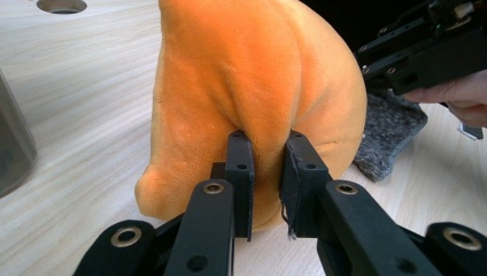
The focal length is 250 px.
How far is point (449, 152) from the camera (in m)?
0.260
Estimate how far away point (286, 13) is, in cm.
9.6
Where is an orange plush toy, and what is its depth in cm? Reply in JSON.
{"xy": [259, 76], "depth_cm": 8.8}
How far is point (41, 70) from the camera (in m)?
0.214
